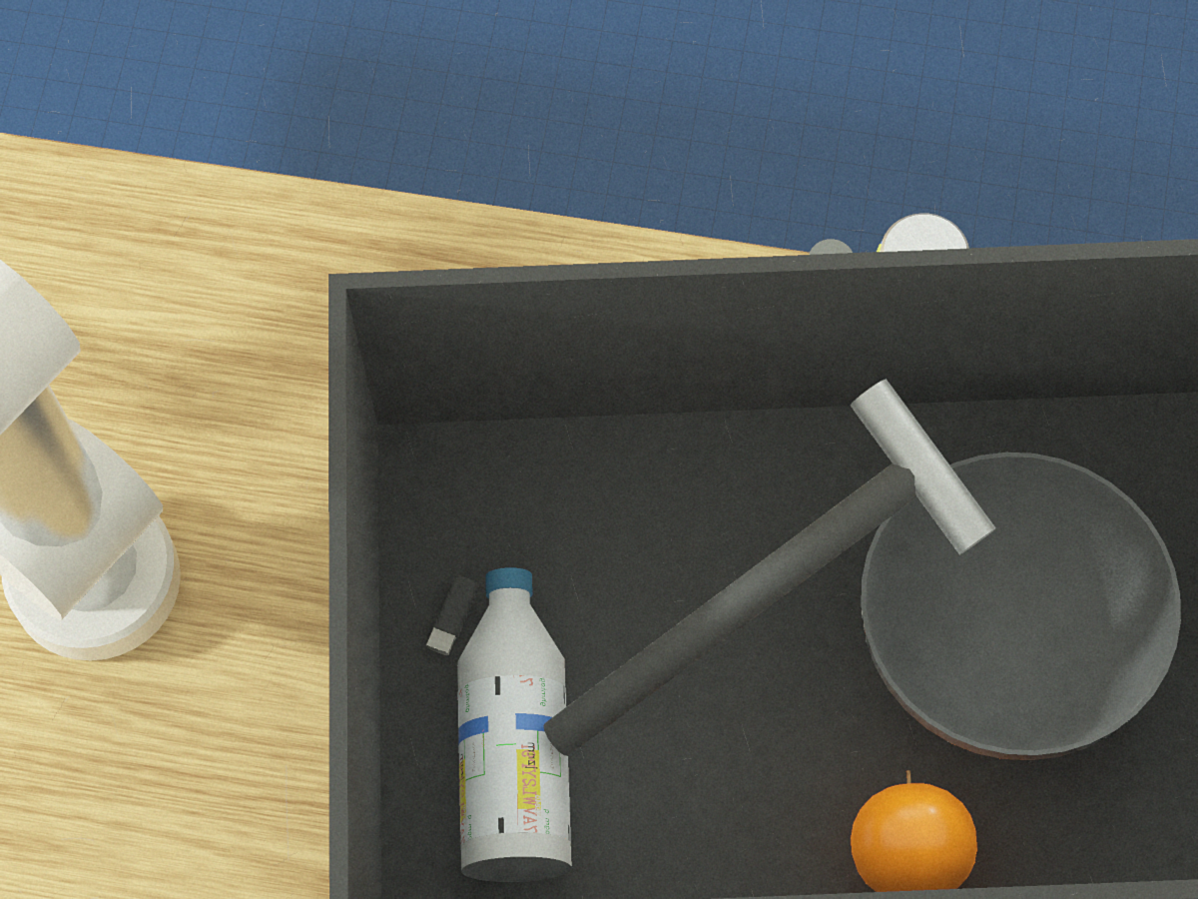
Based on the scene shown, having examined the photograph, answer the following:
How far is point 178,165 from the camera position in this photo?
197.3cm

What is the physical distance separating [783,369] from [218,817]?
464 millimetres

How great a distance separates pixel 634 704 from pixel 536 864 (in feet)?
0.38

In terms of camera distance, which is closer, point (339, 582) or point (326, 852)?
point (339, 582)

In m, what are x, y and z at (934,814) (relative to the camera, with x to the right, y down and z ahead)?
(0.204, 0.222, 1.713)

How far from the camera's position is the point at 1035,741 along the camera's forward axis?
177.7 centimetres

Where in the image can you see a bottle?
(511, 742)

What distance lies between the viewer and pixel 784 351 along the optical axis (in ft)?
5.92

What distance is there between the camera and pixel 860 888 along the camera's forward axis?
5.818ft

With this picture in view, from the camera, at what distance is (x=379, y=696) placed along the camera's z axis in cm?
182.4

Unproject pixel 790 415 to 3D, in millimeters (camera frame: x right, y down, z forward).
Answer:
(128, -23, 1893)

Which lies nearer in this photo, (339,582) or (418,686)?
(339,582)

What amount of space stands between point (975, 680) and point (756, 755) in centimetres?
15.0

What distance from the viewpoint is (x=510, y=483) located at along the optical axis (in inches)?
73.92

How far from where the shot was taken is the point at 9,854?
5.882ft

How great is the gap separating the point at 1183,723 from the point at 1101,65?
1026 millimetres

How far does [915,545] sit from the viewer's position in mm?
1819
